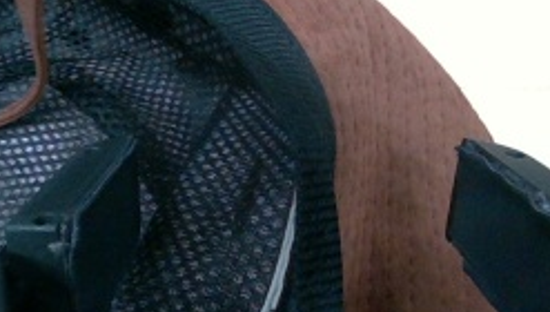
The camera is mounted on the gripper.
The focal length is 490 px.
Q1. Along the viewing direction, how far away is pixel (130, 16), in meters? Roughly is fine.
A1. 0.14 meters

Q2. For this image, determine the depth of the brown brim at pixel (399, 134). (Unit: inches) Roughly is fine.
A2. 5 inches

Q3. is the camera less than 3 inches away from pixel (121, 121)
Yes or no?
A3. no

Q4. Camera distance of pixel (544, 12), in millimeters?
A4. 202 millimeters

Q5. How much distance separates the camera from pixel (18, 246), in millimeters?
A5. 64 millimeters

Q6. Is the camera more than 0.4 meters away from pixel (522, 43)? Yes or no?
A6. no

